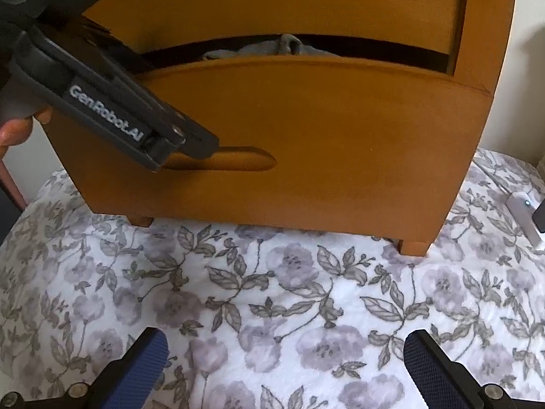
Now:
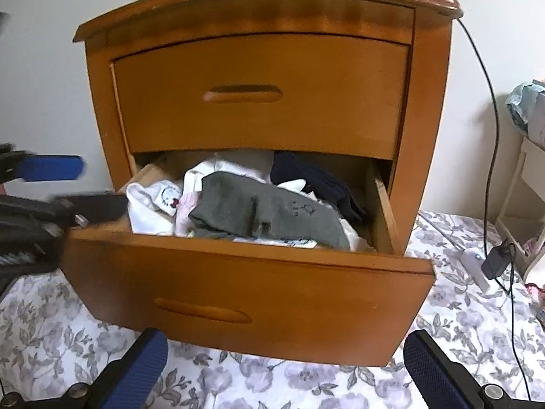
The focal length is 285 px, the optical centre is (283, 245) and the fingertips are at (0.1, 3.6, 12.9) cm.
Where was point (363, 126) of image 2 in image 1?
[406, 4]
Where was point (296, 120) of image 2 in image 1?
out of view
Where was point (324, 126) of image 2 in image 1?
out of view
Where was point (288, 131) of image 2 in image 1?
[296, 8]
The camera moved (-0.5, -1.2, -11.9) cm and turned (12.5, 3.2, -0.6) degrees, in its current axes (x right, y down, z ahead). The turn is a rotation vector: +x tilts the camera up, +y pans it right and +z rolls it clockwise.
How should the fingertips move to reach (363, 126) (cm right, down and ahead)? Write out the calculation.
Same point in image 1: (406, 4)
Lens distortion: too large to triangulate
Estimated depth: about 30.8 cm
Right of the camera: about 9.6 cm
Down from the camera: about -14.2 cm
From the fingertips = (right, down, depth) - fingertips = (9.6, -14.2, 30.8) - (0.1, 3.6, 12.9) = (9.5, -17.8, 17.9) cm
Between the fingers? no
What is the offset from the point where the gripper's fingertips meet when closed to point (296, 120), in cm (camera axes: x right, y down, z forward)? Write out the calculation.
Same point in image 1: out of view, so can't triangulate
Estimated depth: about 31.7 cm
Right of the camera: about 1.5 cm
Down from the camera: about -15.0 cm
From the fingertips = (right, down, depth) - fingertips = (1.5, -15.0, 31.7) - (0.1, 3.6, 12.9) = (1.4, -18.6, 18.8) cm
Between the fingers? no
